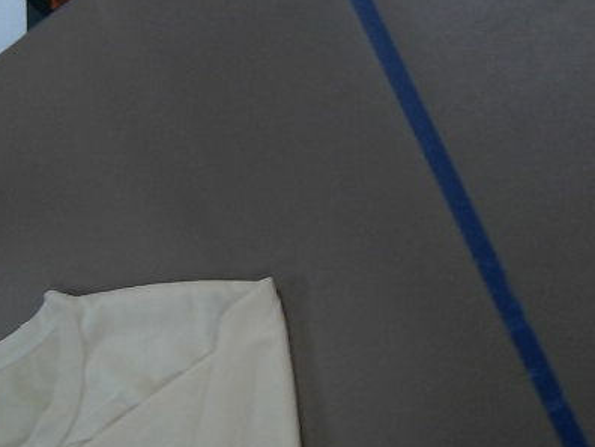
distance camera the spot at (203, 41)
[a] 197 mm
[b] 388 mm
[b] 388 mm
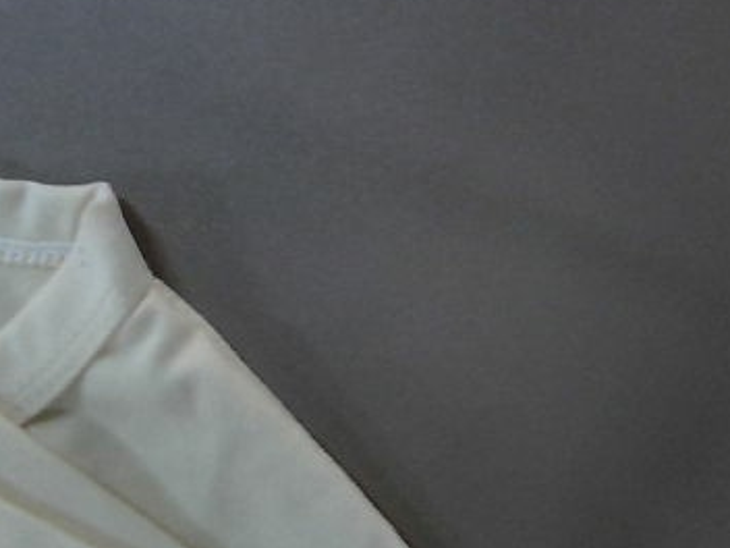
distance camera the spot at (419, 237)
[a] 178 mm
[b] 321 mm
[a] 178 mm
